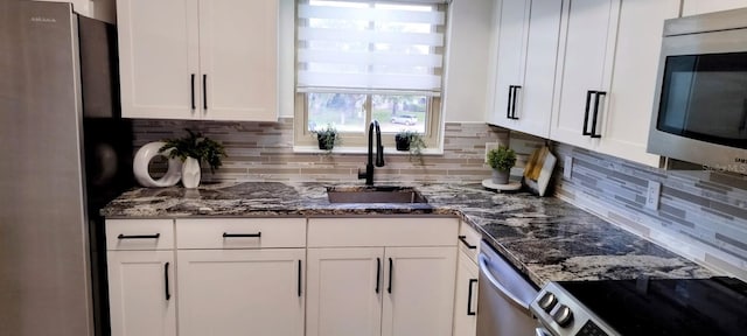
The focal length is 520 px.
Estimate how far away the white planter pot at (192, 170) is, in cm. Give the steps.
Edges: (191, 157), (191, 188)
Actual size ≈ 15.8 cm
Apparent size = 188 - 157 = 31 px
Distance = focal length × actual size / apparent size = 520 × 15.8 / 31 = 265.0 cm
